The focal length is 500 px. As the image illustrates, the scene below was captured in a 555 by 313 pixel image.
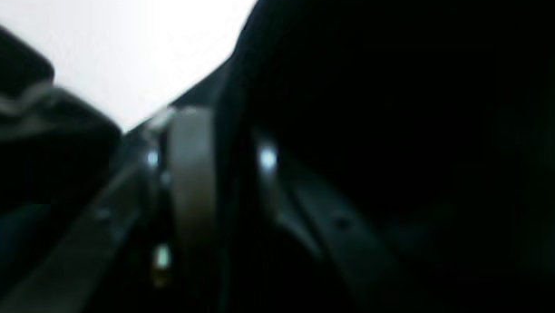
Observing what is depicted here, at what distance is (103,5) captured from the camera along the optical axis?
9.85 inches

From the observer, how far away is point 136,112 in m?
0.234

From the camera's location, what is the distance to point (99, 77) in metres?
0.238

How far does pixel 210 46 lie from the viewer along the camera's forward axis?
24.9 cm

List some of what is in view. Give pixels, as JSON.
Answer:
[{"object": "T-shirt", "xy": [442, 82]}]
